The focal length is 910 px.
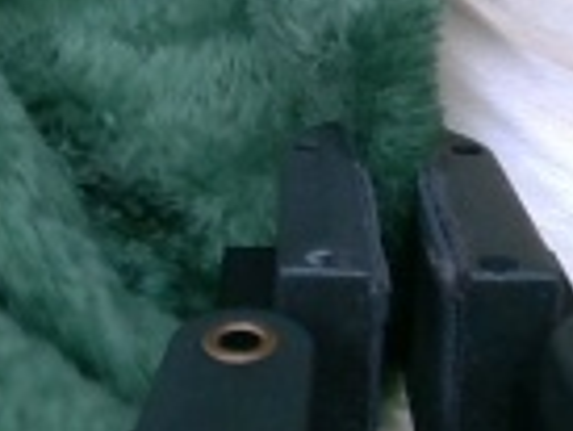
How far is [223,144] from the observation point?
0.134 meters

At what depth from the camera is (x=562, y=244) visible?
0.458 ft

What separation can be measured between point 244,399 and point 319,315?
1.2 centimetres

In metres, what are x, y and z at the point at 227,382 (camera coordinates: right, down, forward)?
(-0.004, 0.012, 0.066)

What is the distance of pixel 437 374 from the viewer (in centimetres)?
7.9

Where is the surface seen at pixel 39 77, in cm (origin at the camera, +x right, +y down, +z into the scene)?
(-4.2, -2.3, 15.2)

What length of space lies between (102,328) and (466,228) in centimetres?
5.2

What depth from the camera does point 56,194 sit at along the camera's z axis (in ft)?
0.402

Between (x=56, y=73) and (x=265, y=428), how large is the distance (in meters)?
0.105

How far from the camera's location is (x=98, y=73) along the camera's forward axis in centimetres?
15.0

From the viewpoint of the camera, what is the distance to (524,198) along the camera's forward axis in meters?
0.143

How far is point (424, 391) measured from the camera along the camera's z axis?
83 millimetres

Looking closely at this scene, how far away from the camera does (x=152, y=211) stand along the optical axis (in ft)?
0.421

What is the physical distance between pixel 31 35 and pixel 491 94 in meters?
0.080

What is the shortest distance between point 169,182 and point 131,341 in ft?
0.103

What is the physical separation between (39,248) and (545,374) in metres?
0.068

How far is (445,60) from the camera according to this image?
15.5cm

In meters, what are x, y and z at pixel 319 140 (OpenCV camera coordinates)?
(0.004, -0.008, 0.096)
